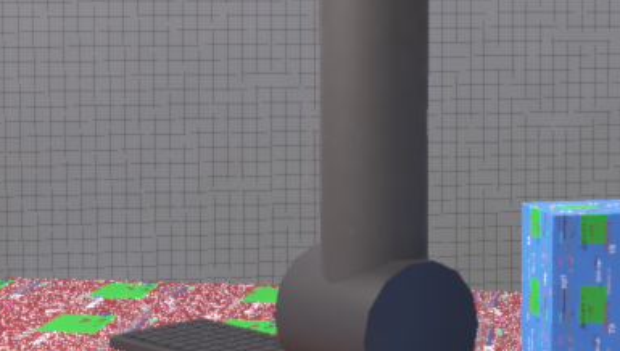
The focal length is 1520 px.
**Question:** how far the spot at (535, 251) from the spot at (554, 309)
A: 7.0cm
B: 4.9cm
**Answer:** B

**Question:** From the camera, how far is the spot at (554, 309)?
A: 215.0cm
B: 105.0cm
C: 440.3cm
D: 901.7cm
**Answer:** B

**Question:** For my depth test, please say which of the spot at (148, 343) and the spot at (287, 309) is the farther object.
A: the spot at (148, 343)
B: the spot at (287, 309)
**Answer:** A

**Question:** I need to know: is the spot at (356, 269) over 200cm from the camera?
A: No
B: Yes
**Answer:** A

**Question:** At what distance from the camera does the spot at (598, 224) appear?
A: 67.1cm
B: 27.4cm
C: 104.9cm
D: 42.9cm
**Answer:** C

**Question:** How much distance separates the camera from the spot at (416, 329)?
A: 491.6cm
B: 235.9cm
C: 1024.6cm
D: 113.2cm
**Answer:** D

**Question:** What's the camera depth reading for the spot at (535, 251)?
A: 154.2cm
B: 107.9cm
**Answer:** B

**Question:** I need the actual distance from the spot at (287, 309) to the spot at (356, 269), not the on-screen one.
A: 4.3cm
B: 7.8cm
**Answer:** B

